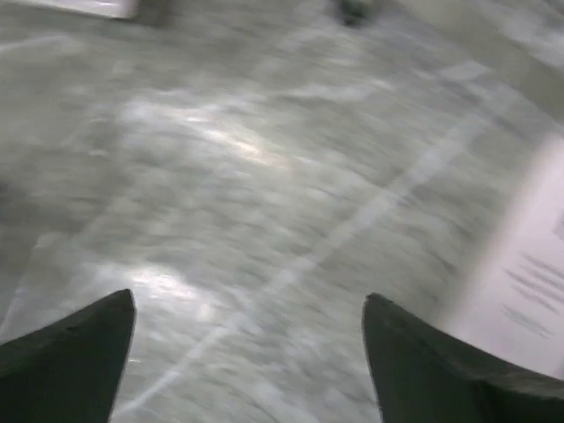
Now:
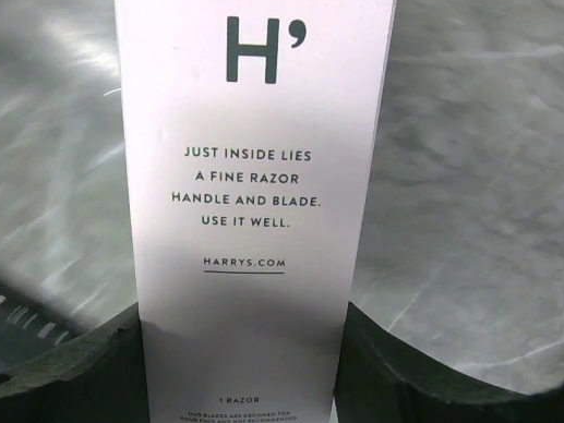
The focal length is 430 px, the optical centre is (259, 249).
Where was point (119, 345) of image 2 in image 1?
on the gripper
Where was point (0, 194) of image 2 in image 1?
out of view
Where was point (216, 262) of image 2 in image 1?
out of view
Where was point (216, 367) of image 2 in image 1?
out of view
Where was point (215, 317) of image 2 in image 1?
out of view
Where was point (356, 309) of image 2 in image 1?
on the gripper
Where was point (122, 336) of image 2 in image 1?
on the gripper
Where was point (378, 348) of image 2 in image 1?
on the gripper
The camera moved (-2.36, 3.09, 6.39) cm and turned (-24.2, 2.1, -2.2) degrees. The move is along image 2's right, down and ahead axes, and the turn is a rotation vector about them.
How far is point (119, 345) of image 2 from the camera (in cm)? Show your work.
Same point in image 1: it moves with the camera, so can't triangulate
Depth by eye ≈ 9.7 cm
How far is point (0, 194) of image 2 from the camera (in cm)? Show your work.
Same point in image 1: out of view, so can't triangulate
Depth by eye ≈ 25.5 cm
